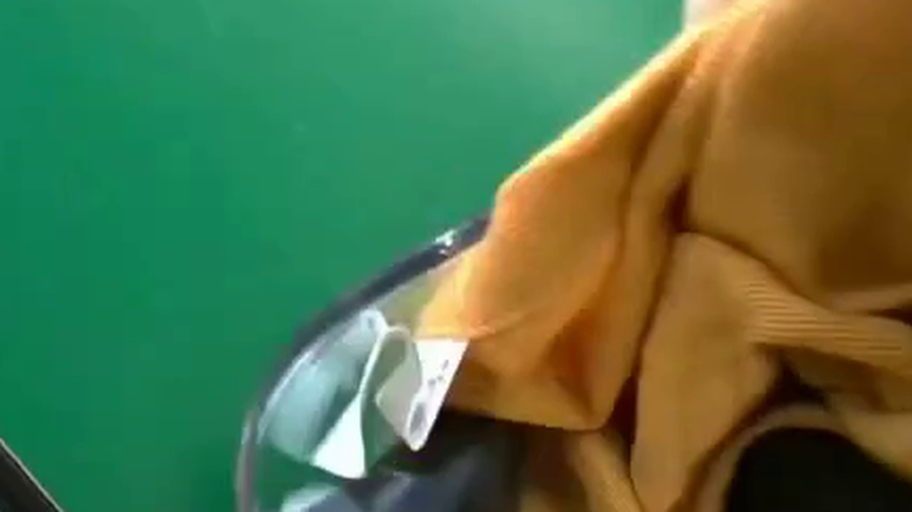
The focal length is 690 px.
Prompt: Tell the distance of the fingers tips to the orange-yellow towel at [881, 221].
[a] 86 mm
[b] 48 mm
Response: b

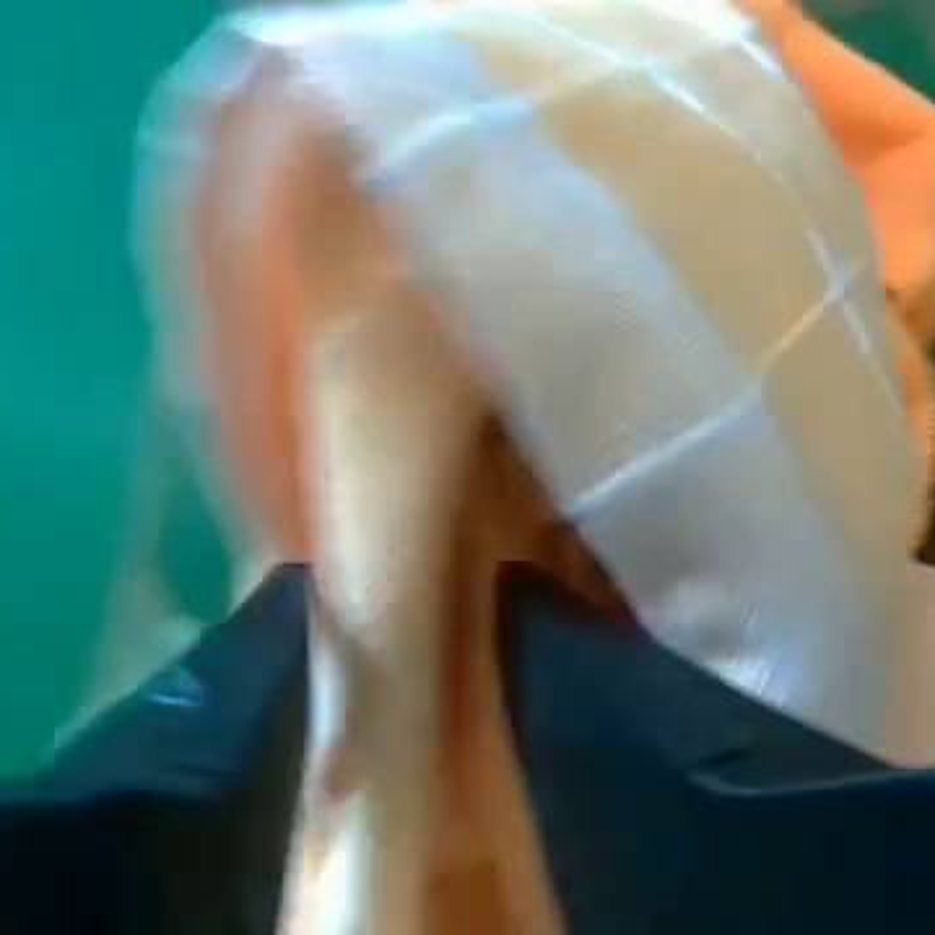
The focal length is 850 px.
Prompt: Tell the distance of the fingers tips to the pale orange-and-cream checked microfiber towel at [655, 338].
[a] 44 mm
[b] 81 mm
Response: a

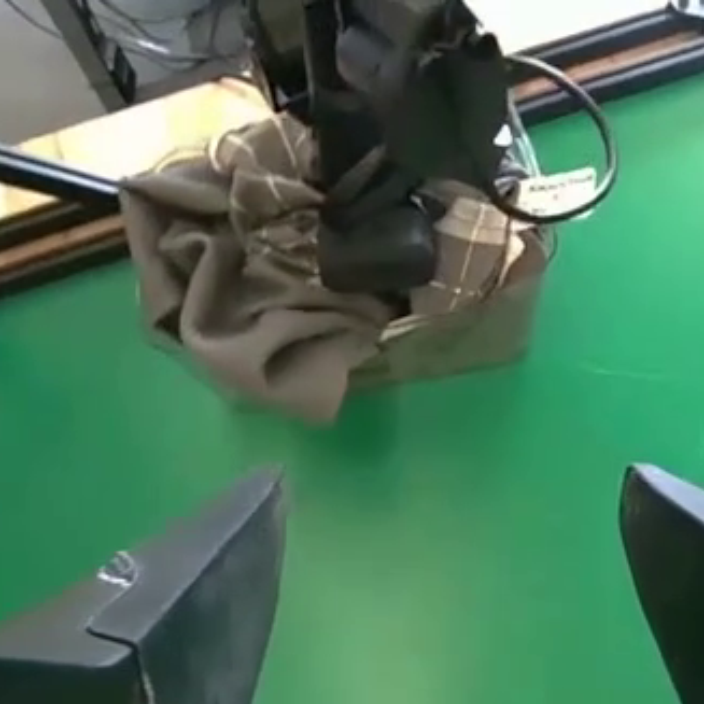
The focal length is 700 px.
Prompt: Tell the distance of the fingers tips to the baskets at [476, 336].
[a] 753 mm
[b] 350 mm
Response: b

